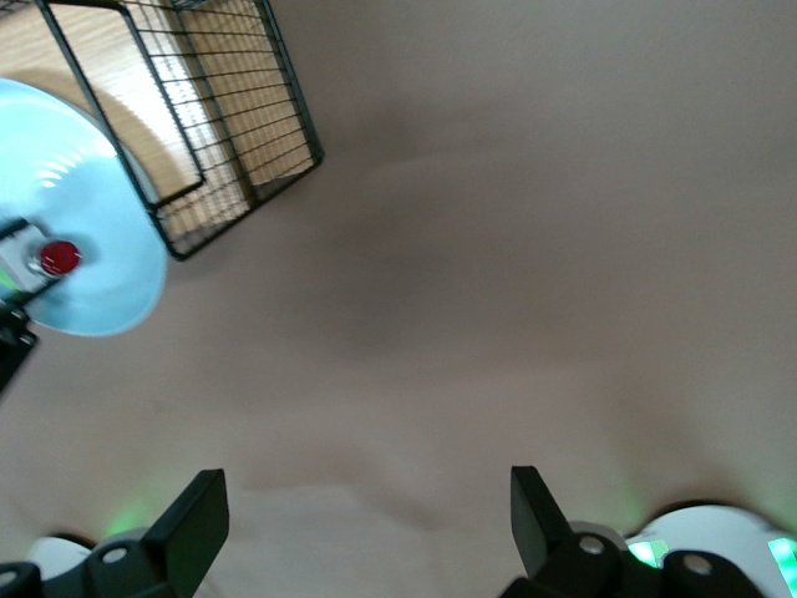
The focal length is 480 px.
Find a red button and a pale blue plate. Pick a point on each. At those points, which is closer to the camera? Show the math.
Red button: pixel (59, 256), depth: about 40.4 cm
Pale blue plate: pixel (65, 181), depth: about 36.1 cm
Depths: 36.1 < 40.4
Closer to the camera: pale blue plate
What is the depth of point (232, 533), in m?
0.775
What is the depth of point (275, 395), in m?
0.616
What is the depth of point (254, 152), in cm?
34.5
